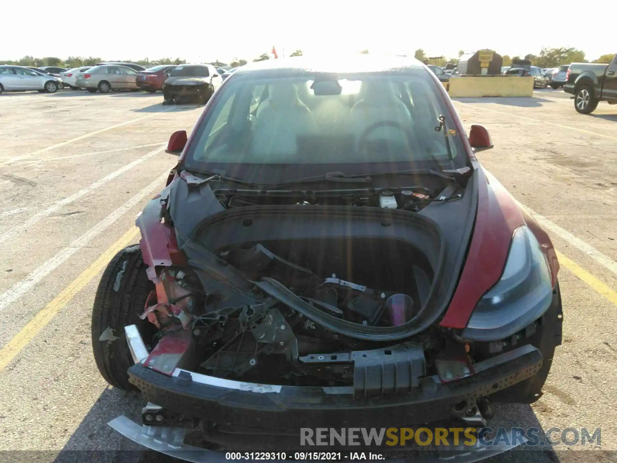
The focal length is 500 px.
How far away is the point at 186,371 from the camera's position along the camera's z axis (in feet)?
6.45

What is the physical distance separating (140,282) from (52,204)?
457cm

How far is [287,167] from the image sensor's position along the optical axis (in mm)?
3119

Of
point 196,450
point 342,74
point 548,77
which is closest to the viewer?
point 196,450

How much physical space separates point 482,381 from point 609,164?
26.5 ft

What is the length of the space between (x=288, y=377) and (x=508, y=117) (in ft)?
49.7

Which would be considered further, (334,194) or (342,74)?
(342,74)

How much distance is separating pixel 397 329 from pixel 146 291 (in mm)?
1356

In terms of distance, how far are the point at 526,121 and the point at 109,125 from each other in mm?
11812

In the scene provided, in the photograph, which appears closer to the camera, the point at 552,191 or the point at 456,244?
the point at 456,244

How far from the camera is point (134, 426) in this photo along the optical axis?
2.12 m

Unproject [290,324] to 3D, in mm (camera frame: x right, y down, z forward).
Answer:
(-75, 392, 2100)

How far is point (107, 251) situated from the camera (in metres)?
4.82

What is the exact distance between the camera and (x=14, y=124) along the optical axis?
572 inches

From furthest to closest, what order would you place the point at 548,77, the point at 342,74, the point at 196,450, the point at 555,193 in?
the point at 548,77
the point at 555,193
the point at 342,74
the point at 196,450

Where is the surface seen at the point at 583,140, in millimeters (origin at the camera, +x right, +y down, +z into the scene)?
(5963, -1969, 10812)

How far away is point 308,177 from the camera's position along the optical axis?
117 inches

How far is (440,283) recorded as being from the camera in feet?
6.95

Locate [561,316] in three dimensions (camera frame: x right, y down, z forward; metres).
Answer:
(1.12, 0.37, 2.20)

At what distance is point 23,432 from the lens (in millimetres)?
2557

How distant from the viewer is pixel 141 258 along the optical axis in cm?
269

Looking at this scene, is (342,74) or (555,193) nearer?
(342,74)

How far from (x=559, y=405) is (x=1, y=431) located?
2.93 meters
